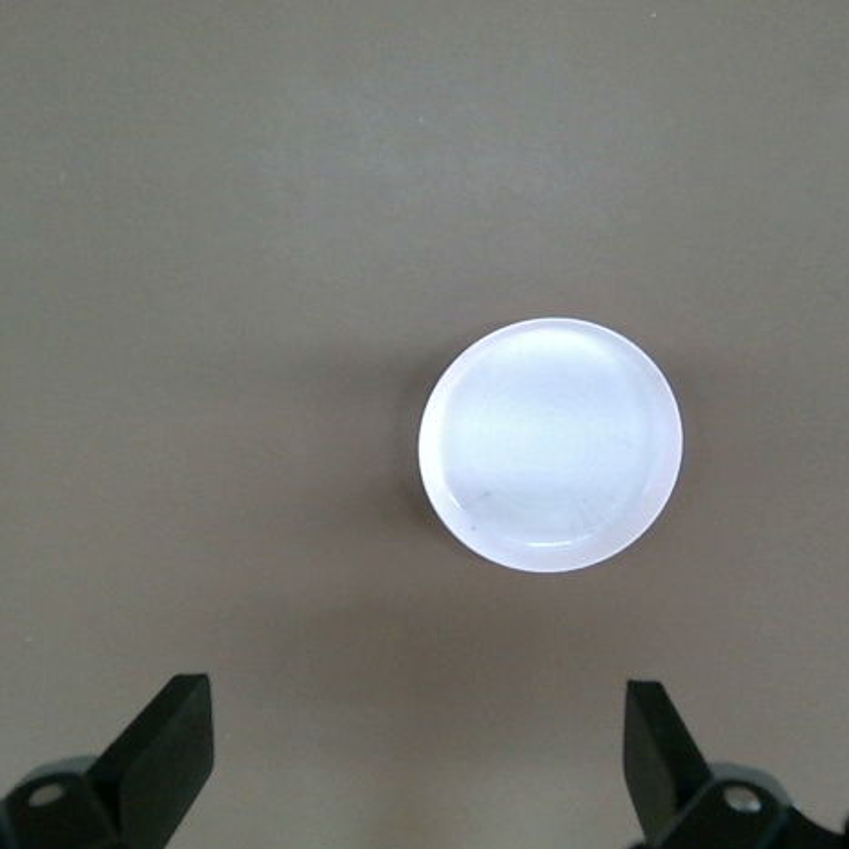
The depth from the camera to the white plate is 51.0 cm.
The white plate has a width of 18.5 cm.
